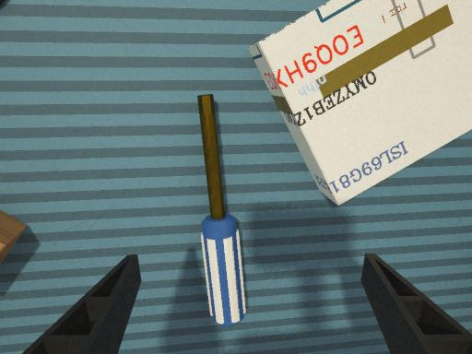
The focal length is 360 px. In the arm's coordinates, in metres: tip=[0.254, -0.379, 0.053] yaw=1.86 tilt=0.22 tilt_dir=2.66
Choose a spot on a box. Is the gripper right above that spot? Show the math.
Box: pixel (371, 86)
Where the gripper would land: (225, 196)
Gap right in the picture ≈ 0.074 m
Gap up in the picture ≈ 0.067 m
Picture right, in the arm's axes = (cos(yaw), sin(yaw)) = (cos(1.86), sin(1.86)) = (-0.285, 0.958)
Picture up, in the arm's axes = (-sin(yaw), cos(yaw)) = (-0.958, -0.285)
Move = gap right × picture right + gap up × picture up = 0.074 × (-0.285, 0.958) + 0.067 × (-0.958, -0.285) = (-0.085, 0.052) m
Target = tip + move = (0.254, -0.379) + (-0.085, 0.052) = (0.169, -0.327) m
Distance to move = √((-0.085)² + 0.052²) = 0.100 m
Lined up (within 0.02 m)? 0.100 ≥ 0.02, so no
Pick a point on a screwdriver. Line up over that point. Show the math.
Screwdriver: pixel (219, 231)
Where the gripper would land: (225, 196)
Gap right in the picture ≈ -0.006 m
Gap up in the picture ≈ -0.014 m
Picture right, in the arm's axes = (cos(yaw), sin(yaw)) = (cos(1.86), sin(1.86)) = (-0.285, 0.958)
Picture up, in the arm's axes = (-sin(yaw), cos(yaw)) = (-0.958, -0.285)
Move = gap right × picture right + gap up × picture up = -0.006 × (-0.285, 0.958) + (-0.014) × (-0.958, -0.285) = (0.015, -0.002) m
Target = tip + move = (0.254, -0.379) + (0.015, -0.002) = (0.269, -0.381) m
Distance to move = √(0.015² + (-0.002)²) = 0.015 m
Lined up before the move (within 0.02 m)? 0.015 < 0.02, so yes
